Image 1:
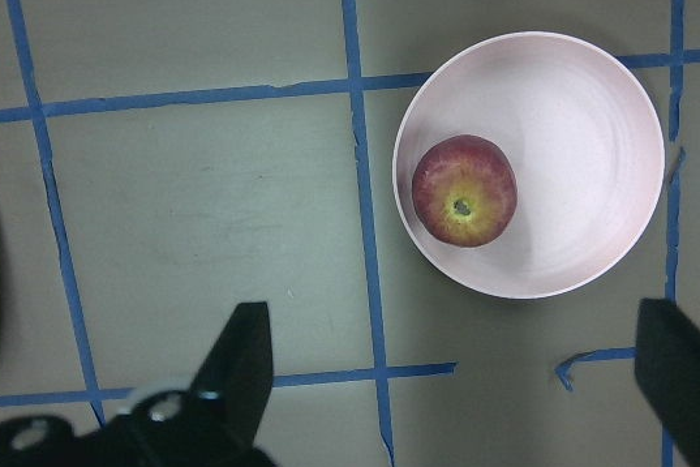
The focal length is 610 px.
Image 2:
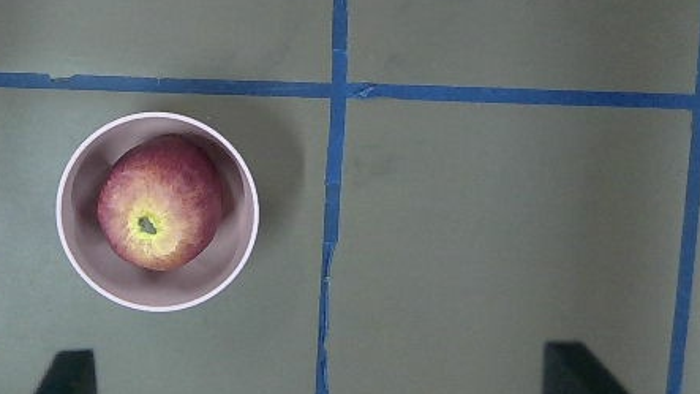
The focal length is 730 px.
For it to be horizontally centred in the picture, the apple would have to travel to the right.
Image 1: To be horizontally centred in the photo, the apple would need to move left.
